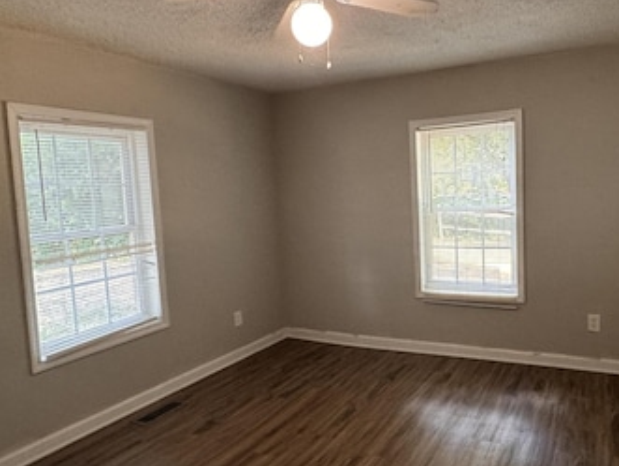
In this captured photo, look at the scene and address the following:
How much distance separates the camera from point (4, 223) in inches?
113

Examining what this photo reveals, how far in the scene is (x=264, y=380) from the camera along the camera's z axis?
3.81m

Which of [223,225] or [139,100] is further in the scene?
[223,225]

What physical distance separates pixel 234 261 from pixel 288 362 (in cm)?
97

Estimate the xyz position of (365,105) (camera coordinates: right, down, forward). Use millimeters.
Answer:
(525, -1099, 4213)

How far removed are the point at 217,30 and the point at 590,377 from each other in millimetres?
3371

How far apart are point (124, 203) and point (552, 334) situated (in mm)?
3252

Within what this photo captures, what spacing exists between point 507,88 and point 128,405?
3495 millimetres

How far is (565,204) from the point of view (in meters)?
3.40

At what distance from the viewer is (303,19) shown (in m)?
1.76

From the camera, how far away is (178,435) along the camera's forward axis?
3060 mm

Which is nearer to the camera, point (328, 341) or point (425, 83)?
point (425, 83)

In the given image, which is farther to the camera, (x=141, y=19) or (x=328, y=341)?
(x=328, y=341)

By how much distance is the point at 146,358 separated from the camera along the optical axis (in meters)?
3.59

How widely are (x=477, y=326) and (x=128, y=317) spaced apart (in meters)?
2.63

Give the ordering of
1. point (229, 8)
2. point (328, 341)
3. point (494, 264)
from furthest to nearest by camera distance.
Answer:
point (328, 341), point (494, 264), point (229, 8)

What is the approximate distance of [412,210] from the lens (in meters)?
4.07

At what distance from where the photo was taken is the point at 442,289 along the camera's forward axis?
13.4ft

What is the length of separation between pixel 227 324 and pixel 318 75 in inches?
86.4

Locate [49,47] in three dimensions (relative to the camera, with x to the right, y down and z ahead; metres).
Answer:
(-1.44, -1.06, 3.04)

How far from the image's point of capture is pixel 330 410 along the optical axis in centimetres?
319

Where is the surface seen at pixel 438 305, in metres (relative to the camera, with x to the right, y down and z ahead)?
(1.12, 0.62, 4.03)

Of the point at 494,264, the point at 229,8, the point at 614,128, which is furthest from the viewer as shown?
the point at 494,264
